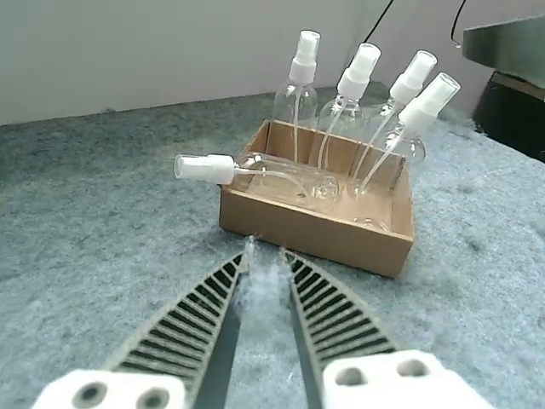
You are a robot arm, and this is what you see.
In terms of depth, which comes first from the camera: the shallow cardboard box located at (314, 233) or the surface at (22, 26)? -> I'd say the shallow cardboard box located at (314, 233).
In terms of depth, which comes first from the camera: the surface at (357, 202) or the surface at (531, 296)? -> I'd say the surface at (531, 296).
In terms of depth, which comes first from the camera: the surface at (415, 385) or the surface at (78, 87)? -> I'd say the surface at (415, 385).
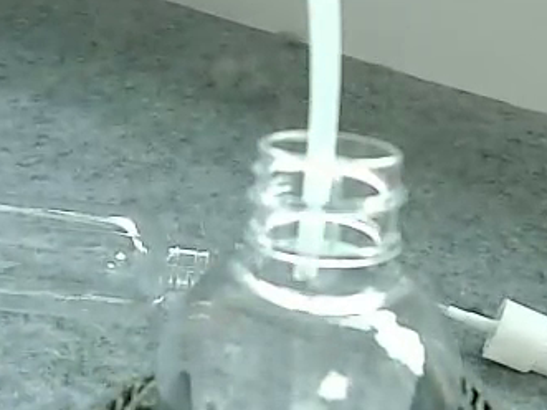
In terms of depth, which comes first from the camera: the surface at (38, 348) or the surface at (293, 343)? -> I'd say the surface at (293, 343).
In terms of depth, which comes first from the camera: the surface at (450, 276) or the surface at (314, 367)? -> I'd say the surface at (314, 367).
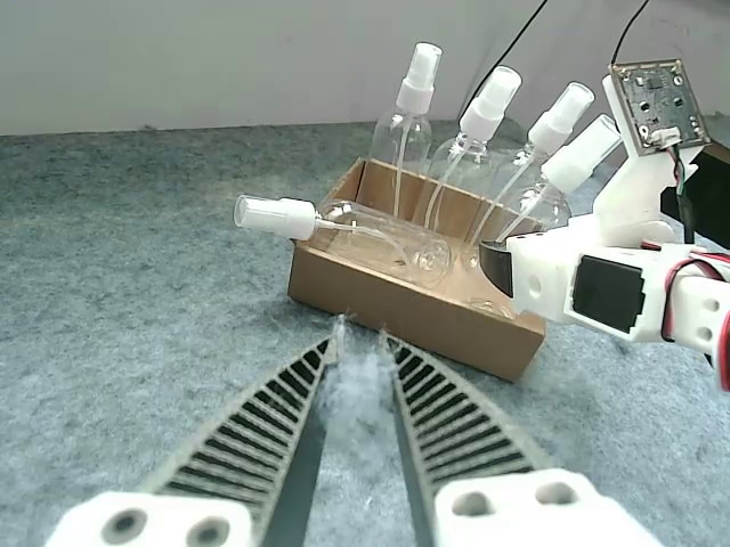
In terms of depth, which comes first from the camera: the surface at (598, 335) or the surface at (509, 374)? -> I'd say the surface at (509, 374).
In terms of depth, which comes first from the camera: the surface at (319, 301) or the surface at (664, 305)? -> I'd say the surface at (664, 305).
